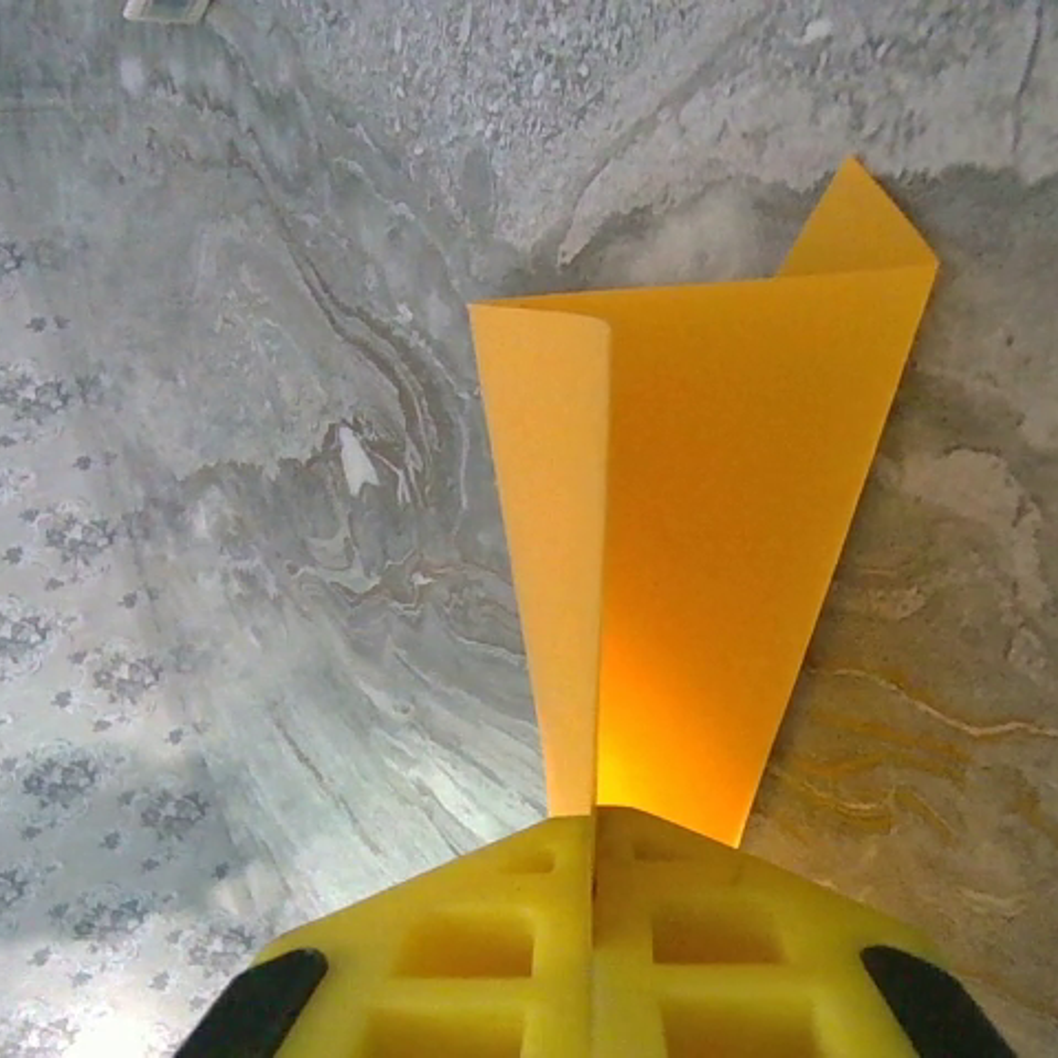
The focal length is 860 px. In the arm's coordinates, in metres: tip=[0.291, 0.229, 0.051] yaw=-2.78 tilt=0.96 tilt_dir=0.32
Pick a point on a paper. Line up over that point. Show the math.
Paper: at (686, 430)
Going straight down, the gripper lands at: (818, 734)
Error right in the image: about -0.006 m
Error up in the image: about 0.043 m
Image right, in the arm's axes = (cos(yaw), sin(yaw)) = (cos(-2.78), sin(-2.78)) = (-0.935, -0.354)
Image up, in the arm's axes = (-sin(yaw), cos(yaw)) = (0.354, -0.935)
Move = error right * image right + error up * image up = -0.006 * (-0.935, -0.354) + 0.043 * (0.354, -0.935) = (0.021, -0.038) m
New position = tip + move = (0.291, 0.229) + (0.021, -0.038) = (0.312, 0.191) m
Distance to move = sqrt(0.021^2 + (-0.038)^2) = 0.043 m
Lined up before moving (within 0.02 m)? 0.043 >= 0.02, so no
